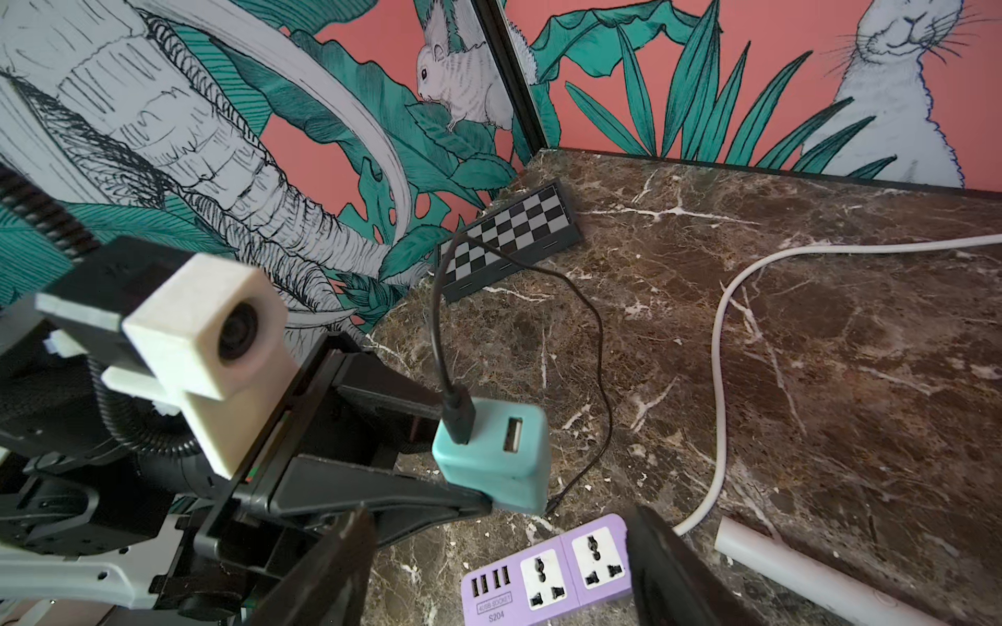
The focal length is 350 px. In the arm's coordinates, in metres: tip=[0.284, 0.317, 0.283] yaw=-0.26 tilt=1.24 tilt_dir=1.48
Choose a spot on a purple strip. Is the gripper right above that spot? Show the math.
Purple strip: pixel (541, 577)
Where the gripper would land: (643, 615)
Offset right in the image: about -0.071 m
Offset up in the image: about 0.023 m
Image right, in the arm's axes = (cos(yaw), sin(yaw)) = (cos(-0.26), sin(-0.26)) = (0.966, -0.257)
Image up, in the arm's axes = (-sin(yaw), cos(yaw)) = (0.257, 0.966)
Move = offset right * image right + offset up * image up = -0.071 * (0.966, -0.257) + 0.023 * (0.257, 0.966) = (-0.063, 0.040) m
New position = tip + move = (0.284, 0.317) + (-0.063, 0.040) = (0.221, 0.357) m
Length of the move = sqrt((-0.063)^2 + 0.040^2) = 0.075 m
Lined up (within 0.02 m)? 0.075 >= 0.02, so no
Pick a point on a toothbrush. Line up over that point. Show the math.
Toothbrush: pixel (803, 580)
Where the gripper would land: (643, 615)
Offset right in the image: about 0.110 m
Offset up in the image: about 0.014 m
Image right, in the arm's axes = (cos(yaw), sin(yaw)) = (cos(-0.26), sin(-0.26)) = (0.966, -0.257)
Image up, in the arm's axes = (-sin(yaw), cos(yaw)) = (0.257, 0.966)
Move = offset right * image right + offset up * image up = 0.110 * (0.966, -0.257) + 0.014 * (0.257, 0.966) = (0.110, -0.015) m
New position = tip + move = (0.284, 0.317) + (0.110, -0.015) = (0.394, 0.302) m
Length of the move = sqrt(0.110^2 + (-0.015)^2) = 0.111 m
Lined up already (within 0.02 m)? 0.111 >= 0.02, so no
